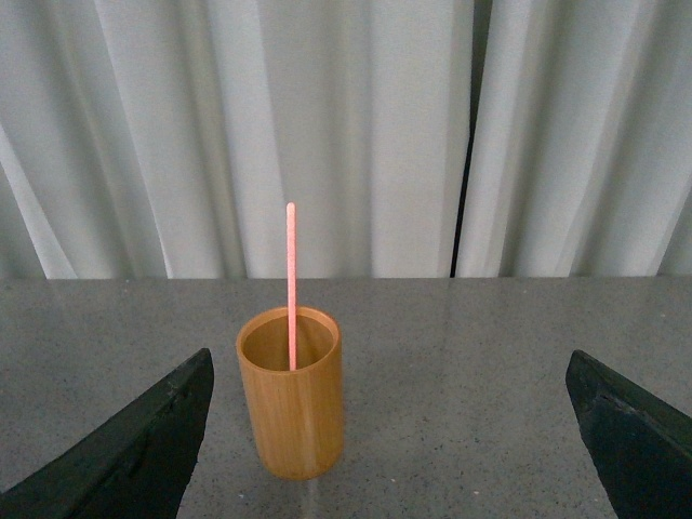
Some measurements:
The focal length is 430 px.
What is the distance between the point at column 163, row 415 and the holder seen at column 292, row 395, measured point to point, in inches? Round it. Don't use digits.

ten inches

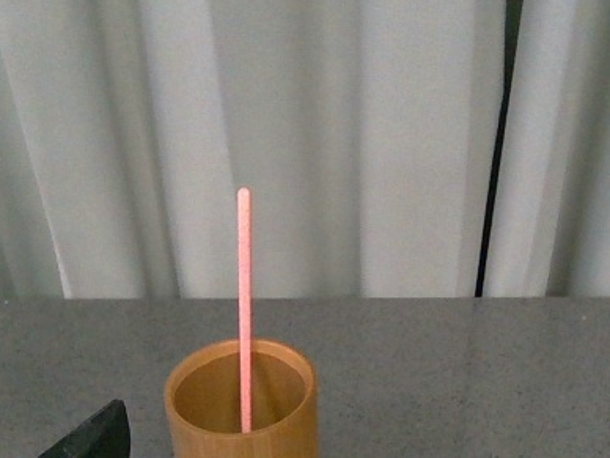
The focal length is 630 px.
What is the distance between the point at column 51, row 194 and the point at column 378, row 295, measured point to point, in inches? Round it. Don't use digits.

thirteen inches

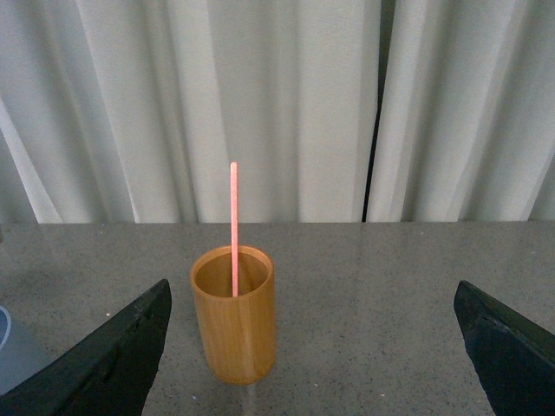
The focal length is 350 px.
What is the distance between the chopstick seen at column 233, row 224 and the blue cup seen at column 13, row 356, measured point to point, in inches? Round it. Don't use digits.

nine inches

